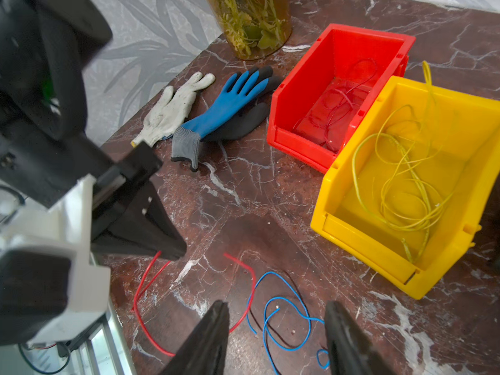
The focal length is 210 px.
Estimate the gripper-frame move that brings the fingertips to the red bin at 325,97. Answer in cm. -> right: 8, up: 6, forward: 32
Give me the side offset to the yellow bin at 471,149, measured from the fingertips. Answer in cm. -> right: 22
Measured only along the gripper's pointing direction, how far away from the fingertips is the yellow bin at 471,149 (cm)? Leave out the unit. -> 17
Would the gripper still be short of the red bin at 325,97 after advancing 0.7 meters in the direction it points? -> Nope
